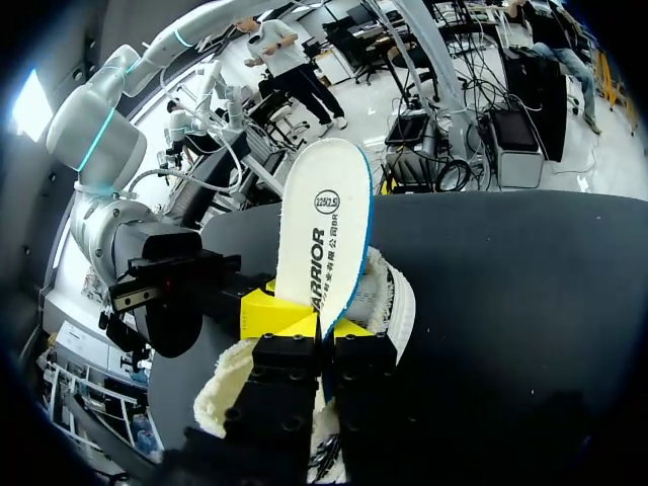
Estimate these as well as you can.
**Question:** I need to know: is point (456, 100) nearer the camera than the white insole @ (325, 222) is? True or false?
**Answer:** False.

